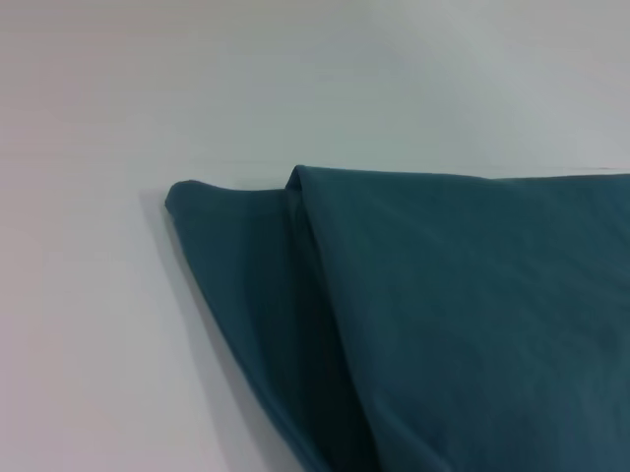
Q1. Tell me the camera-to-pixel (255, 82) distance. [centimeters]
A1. Roughly 41.7 centimeters.

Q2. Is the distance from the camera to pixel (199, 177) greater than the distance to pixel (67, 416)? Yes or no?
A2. yes

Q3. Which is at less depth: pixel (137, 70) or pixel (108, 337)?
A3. pixel (108, 337)

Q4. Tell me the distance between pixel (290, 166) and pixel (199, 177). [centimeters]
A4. roughly 5.9 centimeters

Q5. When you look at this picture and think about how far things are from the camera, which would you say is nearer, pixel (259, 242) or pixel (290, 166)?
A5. Pretty sure it's pixel (259, 242).

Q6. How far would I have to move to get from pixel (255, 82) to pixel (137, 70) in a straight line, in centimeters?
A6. roughly 7.9 centimeters

